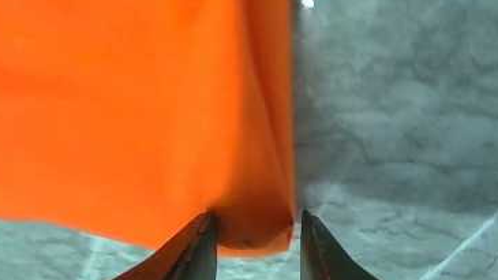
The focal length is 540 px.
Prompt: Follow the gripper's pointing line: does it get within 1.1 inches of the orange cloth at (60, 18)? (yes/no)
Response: No

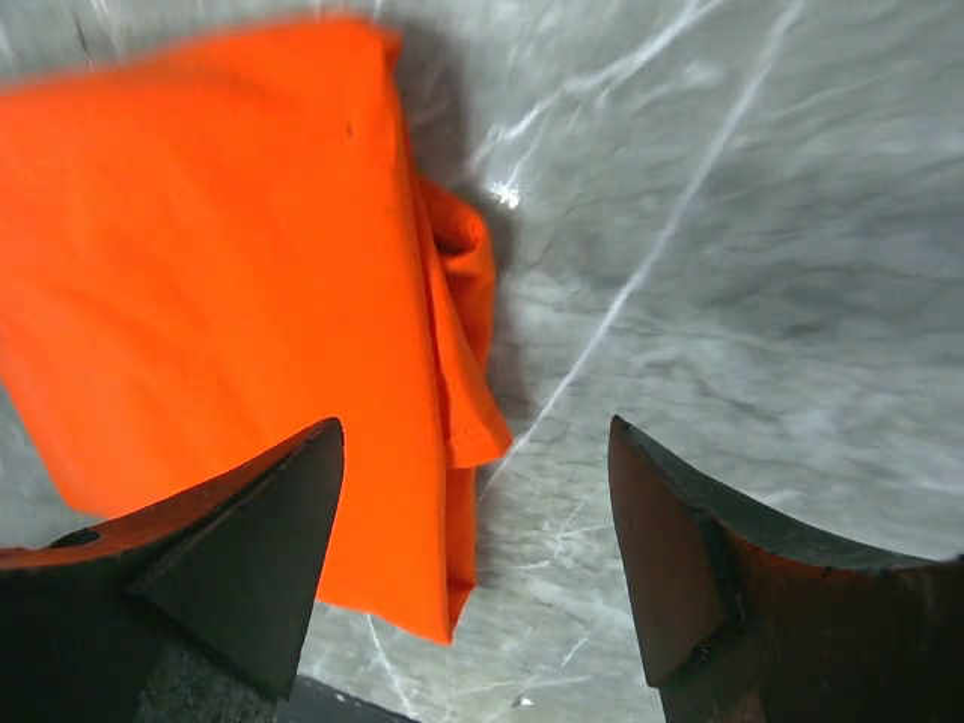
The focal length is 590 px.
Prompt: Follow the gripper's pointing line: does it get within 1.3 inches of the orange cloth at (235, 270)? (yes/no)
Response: No

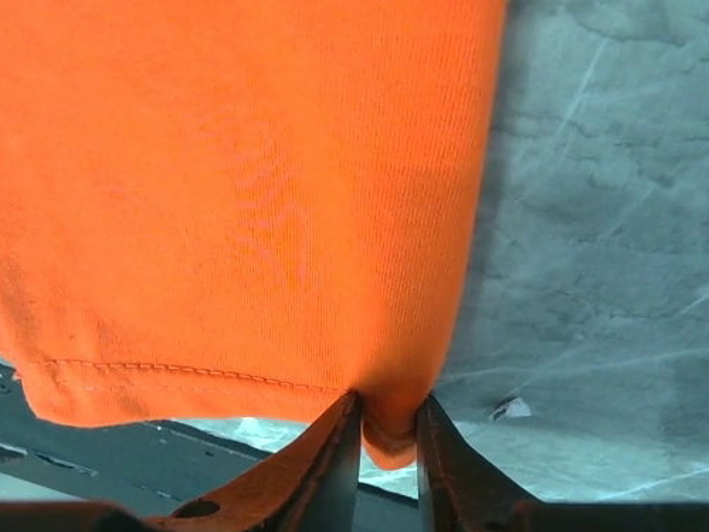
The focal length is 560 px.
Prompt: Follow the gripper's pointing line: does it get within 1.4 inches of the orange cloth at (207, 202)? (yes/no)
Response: No

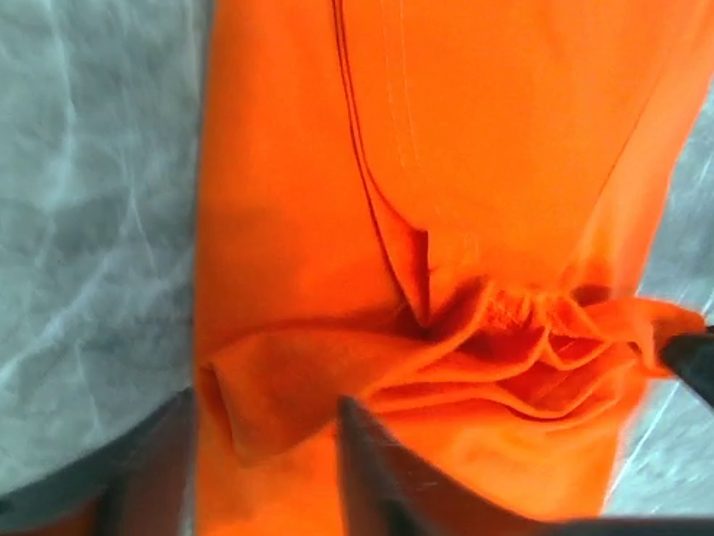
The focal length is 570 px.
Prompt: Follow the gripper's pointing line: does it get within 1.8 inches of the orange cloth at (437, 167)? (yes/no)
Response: No

